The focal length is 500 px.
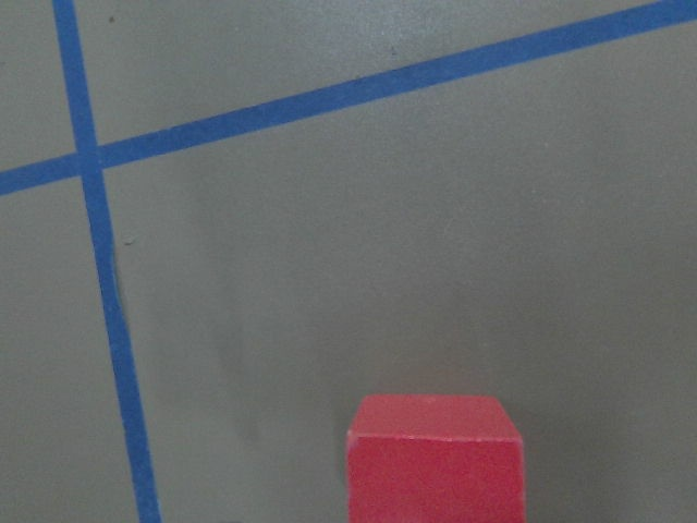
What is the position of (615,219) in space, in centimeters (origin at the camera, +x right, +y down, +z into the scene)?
(9.9, -1.5, 18.6)

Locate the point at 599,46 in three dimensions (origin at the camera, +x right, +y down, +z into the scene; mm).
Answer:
(94, -80, 188)

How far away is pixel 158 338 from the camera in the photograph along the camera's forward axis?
0.209 metres

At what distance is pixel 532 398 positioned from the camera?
18.9 cm

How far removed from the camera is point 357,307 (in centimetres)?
19.8

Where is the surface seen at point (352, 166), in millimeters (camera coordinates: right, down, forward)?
(1, -37, 200)

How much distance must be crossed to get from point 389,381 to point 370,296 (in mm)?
34

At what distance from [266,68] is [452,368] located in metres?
0.141

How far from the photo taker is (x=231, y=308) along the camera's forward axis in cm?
20.5

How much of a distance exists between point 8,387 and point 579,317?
0.239 meters

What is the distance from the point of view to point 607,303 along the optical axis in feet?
0.610

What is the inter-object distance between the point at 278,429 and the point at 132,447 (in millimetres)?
64

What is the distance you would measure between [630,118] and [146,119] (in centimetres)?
19.1

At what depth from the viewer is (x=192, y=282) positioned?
0.208m

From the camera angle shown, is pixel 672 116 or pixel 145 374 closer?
pixel 672 116

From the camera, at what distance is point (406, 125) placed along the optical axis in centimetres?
19.7

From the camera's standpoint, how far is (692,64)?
18.3 cm

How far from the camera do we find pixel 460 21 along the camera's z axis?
195mm

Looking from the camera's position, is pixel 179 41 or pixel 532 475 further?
pixel 179 41

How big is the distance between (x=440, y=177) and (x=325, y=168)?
4.6 cm

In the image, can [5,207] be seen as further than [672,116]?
Yes
